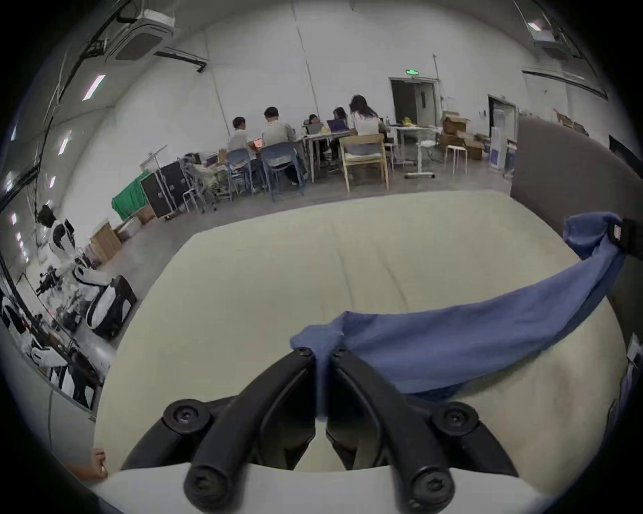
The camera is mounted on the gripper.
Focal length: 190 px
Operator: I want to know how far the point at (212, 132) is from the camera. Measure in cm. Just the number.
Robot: 422
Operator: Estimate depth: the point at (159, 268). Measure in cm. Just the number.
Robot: 189
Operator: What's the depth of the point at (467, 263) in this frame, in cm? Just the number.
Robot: 45
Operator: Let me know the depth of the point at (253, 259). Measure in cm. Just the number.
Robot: 68
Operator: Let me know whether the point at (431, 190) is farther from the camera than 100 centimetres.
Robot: yes
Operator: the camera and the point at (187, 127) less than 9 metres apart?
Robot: yes
